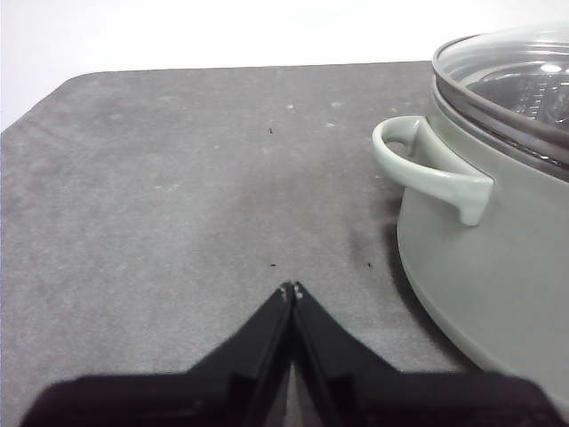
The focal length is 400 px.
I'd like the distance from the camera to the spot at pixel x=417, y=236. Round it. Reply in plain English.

Looking through the camera, the spot at pixel x=417, y=236 is about 24 cm away.

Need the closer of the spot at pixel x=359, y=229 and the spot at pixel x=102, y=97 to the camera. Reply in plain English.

When the spot at pixel x=359, y=229 and the spot at pixel x=102, y=97 are compared by distance to the camera, the closer is the spot at pixel x=359, y=229.

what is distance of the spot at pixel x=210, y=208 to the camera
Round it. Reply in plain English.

The distance between the lens and the spot at pixel x=210, y=208 is 36 cm.

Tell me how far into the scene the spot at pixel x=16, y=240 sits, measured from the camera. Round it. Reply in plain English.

From the lens, the spot at pixel x=16, y=240 is about 33 cm away.

